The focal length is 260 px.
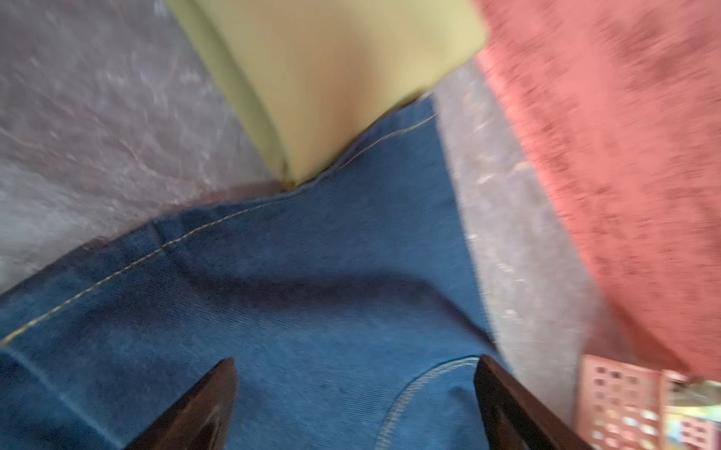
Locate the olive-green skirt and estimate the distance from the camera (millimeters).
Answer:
(327, 74), 145 millimeters

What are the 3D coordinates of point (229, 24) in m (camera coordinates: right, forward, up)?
(-0.061, 0.118, 0.087)

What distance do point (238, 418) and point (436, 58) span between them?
25.0 centimetres

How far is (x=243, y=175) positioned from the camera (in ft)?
0.483

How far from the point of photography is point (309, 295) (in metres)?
0.155

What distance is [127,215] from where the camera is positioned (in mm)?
119

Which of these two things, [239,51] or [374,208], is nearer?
[239,51]

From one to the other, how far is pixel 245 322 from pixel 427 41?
0.696 feet

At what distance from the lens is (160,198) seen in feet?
0.412

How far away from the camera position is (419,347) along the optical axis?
0.641 ft

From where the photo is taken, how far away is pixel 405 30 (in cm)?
18.0

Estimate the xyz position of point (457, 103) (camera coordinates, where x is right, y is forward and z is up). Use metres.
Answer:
(0.093, 0.253, 0.111)

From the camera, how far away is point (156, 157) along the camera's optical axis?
125mm

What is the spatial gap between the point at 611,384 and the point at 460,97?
0.397 m

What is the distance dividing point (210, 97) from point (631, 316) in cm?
69.9

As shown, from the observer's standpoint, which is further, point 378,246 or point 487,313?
point 487,313

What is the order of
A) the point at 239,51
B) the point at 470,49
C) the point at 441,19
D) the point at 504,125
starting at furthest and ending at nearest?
1. the point at 504,125
2. the point at 470,49
3. the point at 441,19
4. the point at 239,51

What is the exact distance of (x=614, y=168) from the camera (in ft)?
1.015
